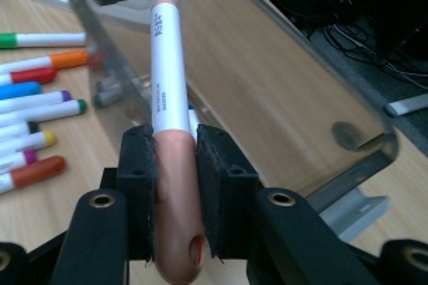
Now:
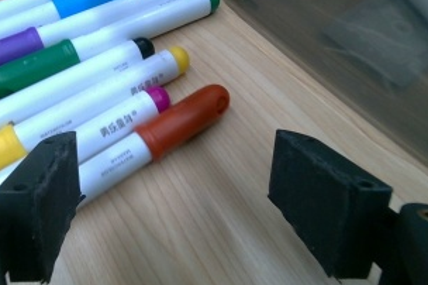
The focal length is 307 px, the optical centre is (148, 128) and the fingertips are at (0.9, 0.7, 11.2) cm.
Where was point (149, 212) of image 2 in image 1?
[5, 214]
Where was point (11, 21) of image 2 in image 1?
out of view
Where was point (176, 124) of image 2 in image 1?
[30, 173]
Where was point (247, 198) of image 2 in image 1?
[58, 216]
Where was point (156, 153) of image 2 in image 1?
[18, 185]
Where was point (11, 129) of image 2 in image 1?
out of view
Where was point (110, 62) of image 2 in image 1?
[10, 132]
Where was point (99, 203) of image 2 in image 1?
out of view
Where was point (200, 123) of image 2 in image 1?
[45, 174]
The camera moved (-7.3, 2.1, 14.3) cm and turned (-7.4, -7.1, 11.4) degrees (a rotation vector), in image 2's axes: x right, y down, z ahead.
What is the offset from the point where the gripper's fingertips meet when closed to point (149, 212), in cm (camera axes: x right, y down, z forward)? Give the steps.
Match in image 1: (5, 214)
Lens distortion: small
Corrected for the turn = (5, 214) rotated by (7.4, 7.1, -11.4) degrees = (67, 191)
Shift in x = 67 - 149 = -82 px
Pixels from centre = 67 - 148 = -81 px
Depth = (focal length × move right - pixels from centre × move ahead) / shift = (307 × (-7.3) - (-81) × 14.3) / (-82) = (-2241.1 - (-1158.3)) / (-82) = -1082.8 / (-82) = 13.2 cm
Right of the camera = (x - centre x) × depth / focal length = (149 - 148) × 13.2 / 307 = 0.0 cm
Down from the camera = (y - centre y) × depth / focal length = (212 - 128) × 13.2 / 307 = 3.6 cm
From the fingertips = (right, down, depth) - fingertips = (0.0, 3.6, 13.2) - (0.9, 0.7, 11.2) = (-0.9, 2.9, 2.0) cm
Would the fingertips close on that exact spot? no
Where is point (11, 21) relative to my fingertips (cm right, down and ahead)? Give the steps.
Match in image 1: out of view, so can't triangulate
Depth by eye ≈ 16.3 cm
Right of the camera = (x - centre x) × depth / focal length = (11 - 148) × 16.3 / 307 = -7.3 cm
Down from the camera = (y - centre y) × depth / focal length = (21 - 128) × 16.3 / 307 = -5.7 cm
From the fingertips = (right, down, depth) - fingertips = (-7.3, -5.7, 16.3) - (0.9, 0.7, 11.2) = (-8.2, -6.4, 5.1) cm
Would the fingertips close on that exact spot? no
